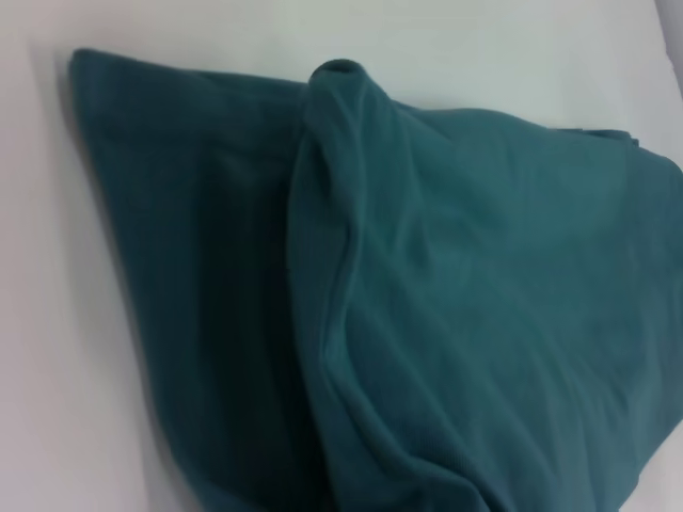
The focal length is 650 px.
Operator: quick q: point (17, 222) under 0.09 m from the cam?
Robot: no
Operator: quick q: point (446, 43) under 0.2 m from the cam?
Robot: no
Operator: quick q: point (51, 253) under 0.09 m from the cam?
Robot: no
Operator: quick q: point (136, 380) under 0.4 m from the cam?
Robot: yes
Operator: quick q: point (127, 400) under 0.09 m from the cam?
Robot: no
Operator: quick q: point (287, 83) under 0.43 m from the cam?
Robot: yes
